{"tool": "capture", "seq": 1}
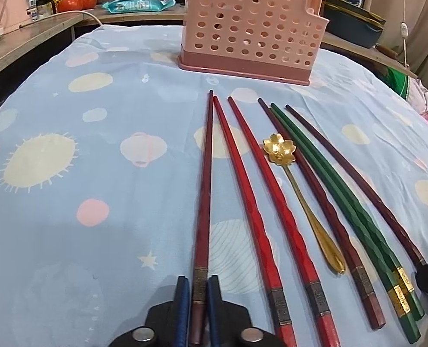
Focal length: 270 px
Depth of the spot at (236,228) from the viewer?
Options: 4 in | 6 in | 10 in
6 in

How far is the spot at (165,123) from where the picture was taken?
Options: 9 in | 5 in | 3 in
9 in

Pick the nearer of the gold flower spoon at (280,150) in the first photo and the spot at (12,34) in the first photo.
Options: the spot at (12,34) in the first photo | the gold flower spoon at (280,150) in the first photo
the gold flower spoon at (280,150) in the first photo

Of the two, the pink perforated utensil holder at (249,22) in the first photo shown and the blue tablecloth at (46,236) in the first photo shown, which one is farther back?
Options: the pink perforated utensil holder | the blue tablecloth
the pink perforated utensil holder

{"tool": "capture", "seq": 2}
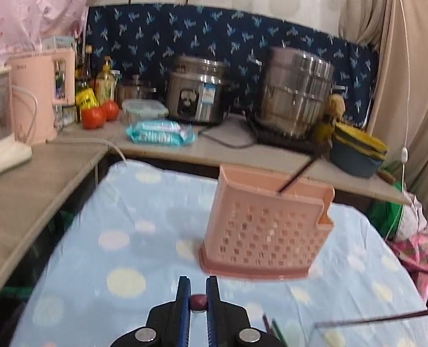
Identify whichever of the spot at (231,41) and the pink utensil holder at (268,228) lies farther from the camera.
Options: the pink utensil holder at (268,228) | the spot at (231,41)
the spot at (231,41)

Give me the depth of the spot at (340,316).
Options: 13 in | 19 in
13 in

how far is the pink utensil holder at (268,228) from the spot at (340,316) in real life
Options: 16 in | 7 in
7 in

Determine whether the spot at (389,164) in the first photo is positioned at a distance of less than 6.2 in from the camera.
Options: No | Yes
No

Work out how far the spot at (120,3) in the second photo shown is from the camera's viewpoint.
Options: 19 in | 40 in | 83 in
40 in

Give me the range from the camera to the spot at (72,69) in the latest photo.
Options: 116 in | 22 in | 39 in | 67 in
22 in

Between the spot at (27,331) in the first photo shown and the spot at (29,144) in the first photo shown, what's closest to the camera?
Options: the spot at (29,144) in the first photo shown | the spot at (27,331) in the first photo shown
the spot at (27,331) in the first photo shown

